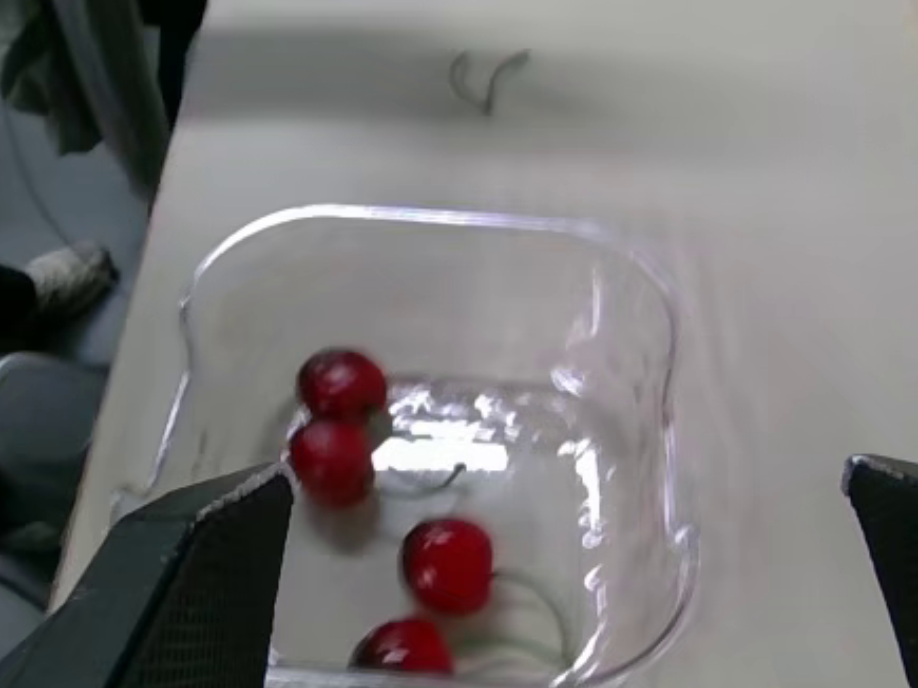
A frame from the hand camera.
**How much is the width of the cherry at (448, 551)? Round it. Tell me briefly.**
It's about 1 in across.

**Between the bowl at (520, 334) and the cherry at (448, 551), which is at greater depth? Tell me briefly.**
Farther: the bowl

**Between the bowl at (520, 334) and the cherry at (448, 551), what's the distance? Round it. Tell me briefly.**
It comes to 4 in.

